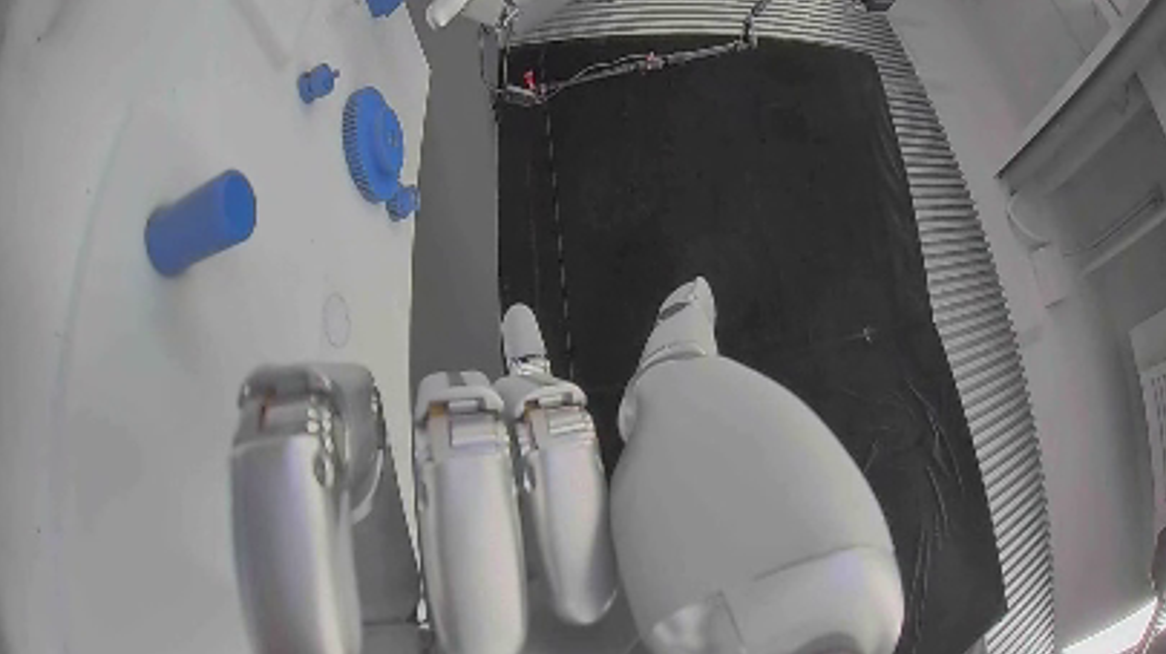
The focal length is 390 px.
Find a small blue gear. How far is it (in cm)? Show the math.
Location: (375, 142)
Opposite edges: (374, 90), (374, 203)
Size in the image = 203 - 90 = 113 px
Physical size ~ 6.1 cm
Depth = focal length * physical size / size in the image = 390 * 6.1 / 113 = 21.1 cm
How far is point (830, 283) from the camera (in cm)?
102.9
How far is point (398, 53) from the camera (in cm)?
25.6
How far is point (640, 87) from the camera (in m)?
1.045
